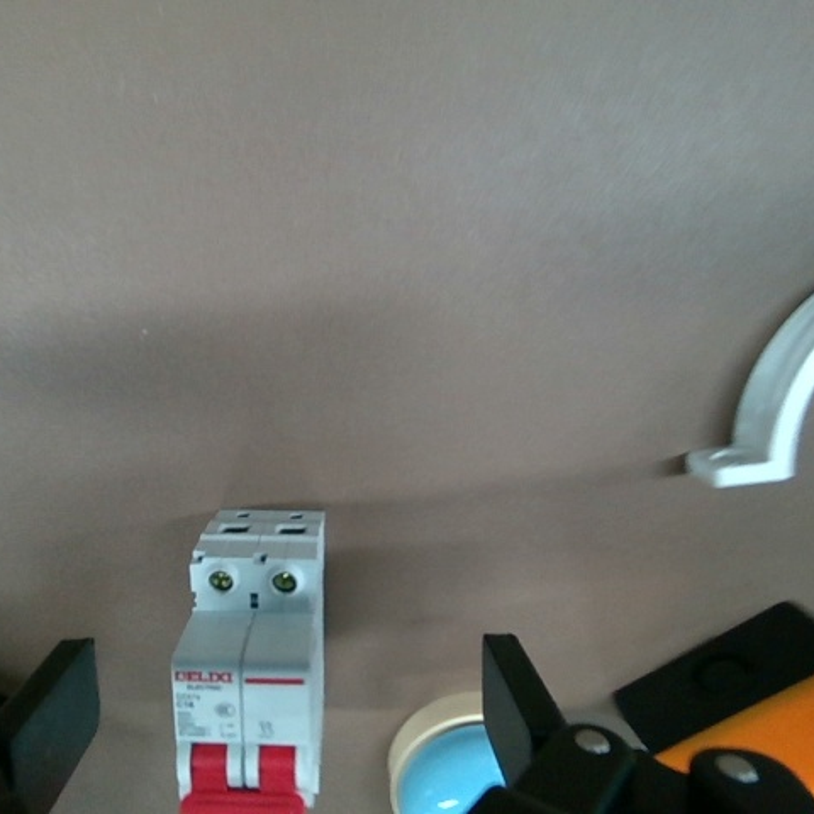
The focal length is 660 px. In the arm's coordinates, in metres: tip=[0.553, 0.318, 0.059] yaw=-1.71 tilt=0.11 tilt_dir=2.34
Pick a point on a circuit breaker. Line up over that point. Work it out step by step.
Circuit breaker: pixel (248, 680)
Going straight down, the gripper lands at: (293, 633)
Error right in the picture ≈ -0.010 m
Error up in the picture ≈ -0.008 m
Picture right, in the arm's axes = (cos(yaw), sin(yaw)) = (cos(-1.71), sin(-1.71)) = (-0.139, -0.990)
Picture up, in the arm's axes = (-sin(yaw), cos(yaw)) = (0.990, -0.139)
Move = error right * picture right + error up * picture up = -0.010 * (-0.139, -0.990) + (-0.008) * (0.990, -0.139) = (-0.007, 0.011) m
Goal = tip + move = (0.553, 0.318) + (-0.007, 0.011) = (0.546, 0.329) m
Distance to move = sqrt((-0.007)^2 + 0.011^2) = 0.013 m
Lined up already (within 0.02 m)? 0.013 < 0.02, so yes
